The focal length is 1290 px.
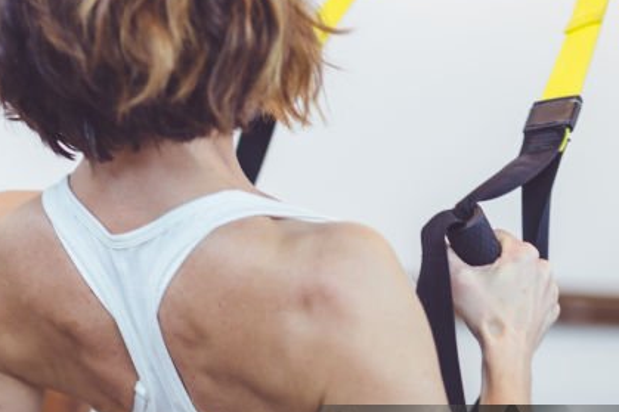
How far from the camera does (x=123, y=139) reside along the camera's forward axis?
0.78m

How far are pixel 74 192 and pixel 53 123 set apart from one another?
65mm

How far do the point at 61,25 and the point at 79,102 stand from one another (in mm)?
51

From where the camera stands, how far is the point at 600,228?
3832 mm

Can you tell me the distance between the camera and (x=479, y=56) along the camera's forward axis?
3599mm

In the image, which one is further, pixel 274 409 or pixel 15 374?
pixel 15 374

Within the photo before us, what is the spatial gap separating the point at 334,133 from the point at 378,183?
0.19 meters

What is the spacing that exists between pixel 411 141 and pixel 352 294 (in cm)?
284

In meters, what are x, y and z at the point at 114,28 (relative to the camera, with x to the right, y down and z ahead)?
(-0.11, -0.10, 0.73)

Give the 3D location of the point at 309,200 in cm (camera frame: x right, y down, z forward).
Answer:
(0, -1, 344)

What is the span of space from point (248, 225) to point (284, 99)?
0.09 meters

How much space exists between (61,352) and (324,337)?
229 millimetres

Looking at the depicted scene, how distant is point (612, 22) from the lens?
12.4ft

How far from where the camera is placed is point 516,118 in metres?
3.70

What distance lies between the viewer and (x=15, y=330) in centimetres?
88

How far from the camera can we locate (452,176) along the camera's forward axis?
142 inches

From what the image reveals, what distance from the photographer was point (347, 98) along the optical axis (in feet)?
11.4

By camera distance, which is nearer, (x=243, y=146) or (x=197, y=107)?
(x=197, y=107)

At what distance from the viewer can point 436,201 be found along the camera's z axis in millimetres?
3583

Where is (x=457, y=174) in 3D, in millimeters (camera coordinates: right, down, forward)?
(399, -82, 3604)

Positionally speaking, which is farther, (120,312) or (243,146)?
(243,146)
